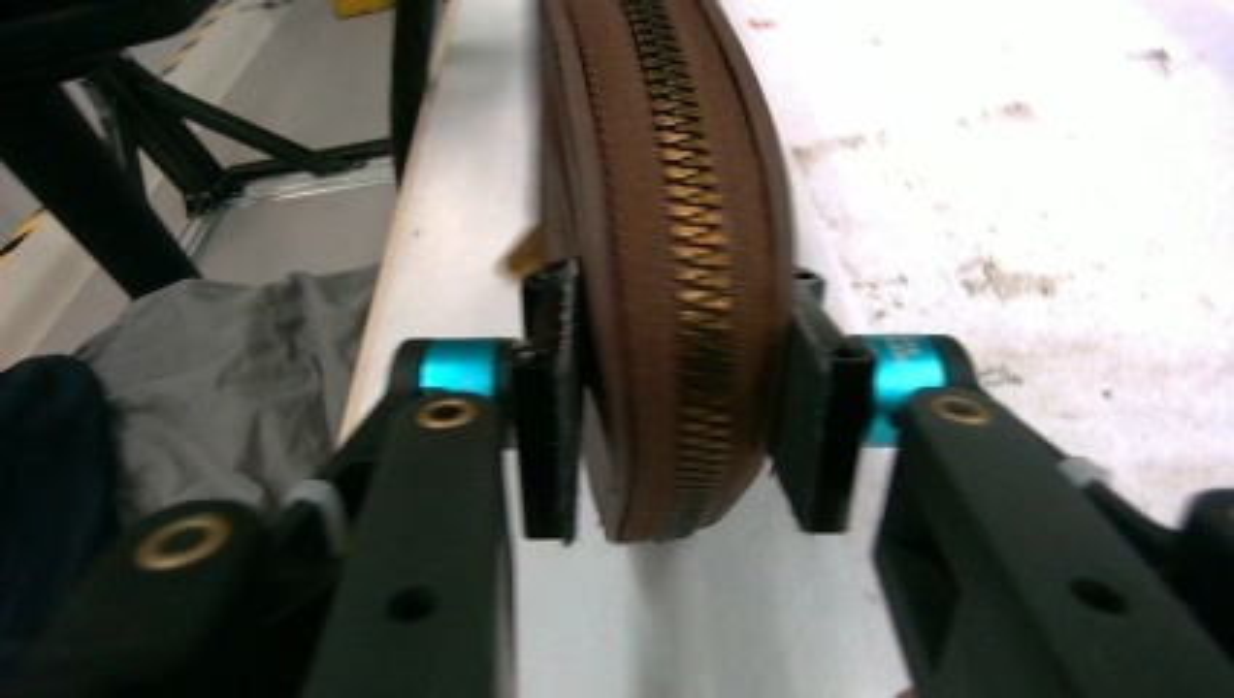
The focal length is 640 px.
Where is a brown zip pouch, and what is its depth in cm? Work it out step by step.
Pixel: (662, 175)
Edge pixels: (583, 270), (790, 270)
Span in pixels = 790 - 583 = 207 px
True span ≈ 3.0 cm
Depth = focal length × true span / span in pixels = 640 × 3.0 / 207 = 9.3 cm
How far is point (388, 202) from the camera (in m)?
1.382
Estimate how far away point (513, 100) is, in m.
0.269
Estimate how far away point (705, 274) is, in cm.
8.8
